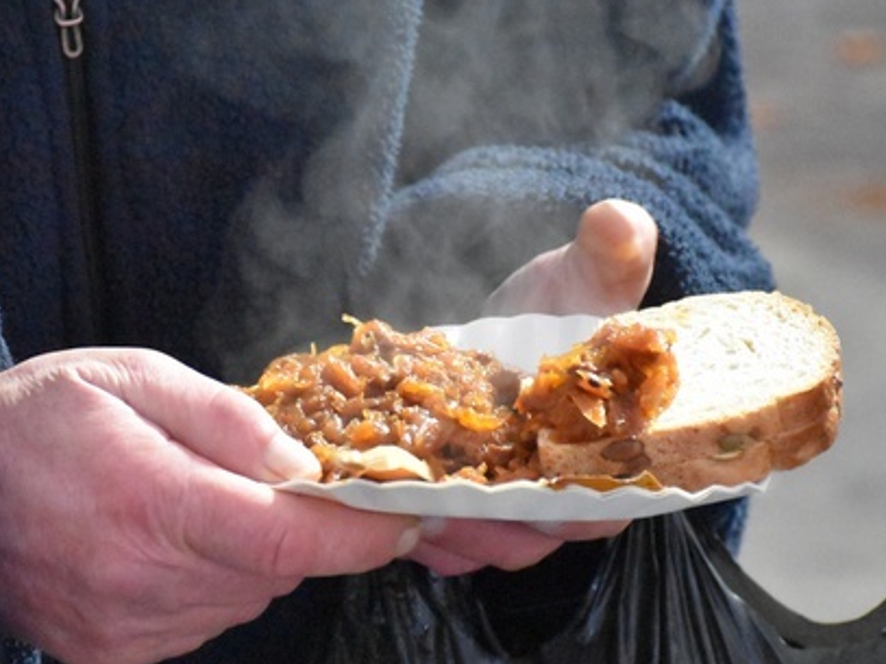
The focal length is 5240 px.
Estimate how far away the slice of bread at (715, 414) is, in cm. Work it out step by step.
Edge pixels: (539, 433), (838, 433)
Actual size ≈ 9.4 cm
Apparent size = 838 − 539 = 299 px
Depth = focal length × actual size / apparent size = 5240 × 9.4 / 299 = 164.7 cm
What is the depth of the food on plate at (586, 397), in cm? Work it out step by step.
Edge pixels: (249, 393), (841, 348)
Actual size ≈ 18.4 cm
Apparent size = √((841 − 249)² + (393 − 348)²) = 594 px
Depth = focal length × actual size / apparent size = 5240 × 18.4 / 594 = 162.3 cm
